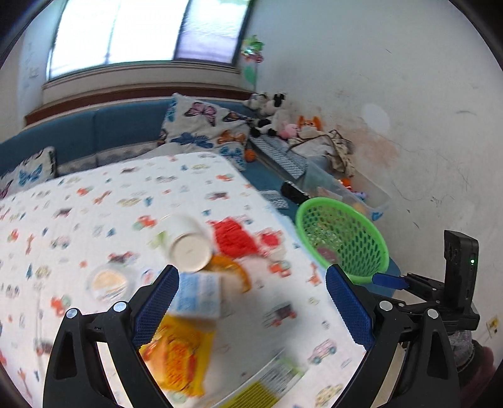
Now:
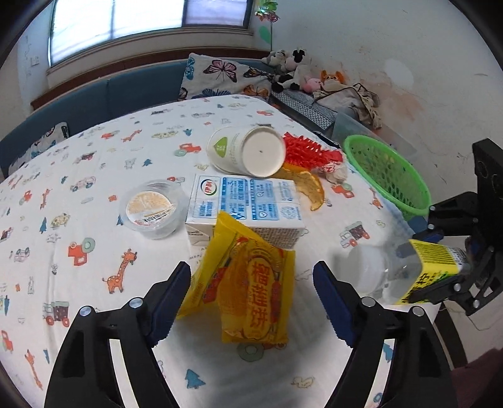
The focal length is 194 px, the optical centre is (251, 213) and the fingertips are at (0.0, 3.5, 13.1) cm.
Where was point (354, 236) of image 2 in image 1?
[280, 316]
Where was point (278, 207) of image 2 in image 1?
[199, 301]
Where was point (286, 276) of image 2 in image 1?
[201, 352]
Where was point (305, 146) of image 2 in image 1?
[239, 237]
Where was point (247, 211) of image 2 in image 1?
[175, 302]
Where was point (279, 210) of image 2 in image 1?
[200, 304]
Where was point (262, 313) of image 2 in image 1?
[179, 375]
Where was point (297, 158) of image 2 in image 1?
[233, 247]
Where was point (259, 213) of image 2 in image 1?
[182, 305]
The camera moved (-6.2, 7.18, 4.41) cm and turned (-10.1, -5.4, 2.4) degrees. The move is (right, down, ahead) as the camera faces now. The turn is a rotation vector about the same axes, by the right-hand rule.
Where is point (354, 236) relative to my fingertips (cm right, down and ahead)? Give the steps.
Same point in image 1: (280, 316)
Lens distortion: too large to triangulate
Estimated depth ≈ 22.3 cm
Right of the camera ≈ 13.3 cm
Down from the camera ≈ 3.0 cm
Offset = (right, down, depth) − fingertips = (13.3, 3.0, 22.3) − (0.0, 3.5, 13.1) = (13.3, -0.5, 9.2) cm
Between the fingers? no
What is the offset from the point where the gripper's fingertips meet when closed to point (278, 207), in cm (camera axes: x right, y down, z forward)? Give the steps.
Same point in image 1: (199, 301)
Lens distortion: too large to triangulate
Estimated depth ≈ 18.0 cm
Right of the camera = (x − centre x) × depth / focal length = (278 − 251) × 18.0 / 194 = 2.5 cm
Down from the camera = (y − centre y) × depth / focal length = (207 − 213) × 18.0 / 194 = -0.6 cm
Offset = (right, down, depth) − fingertips = (2.5, -0.6, 18.0) − (0.0, 3.5, 13.1) = (2.5, -4.1, 4.9) cm
Between the fingers? no
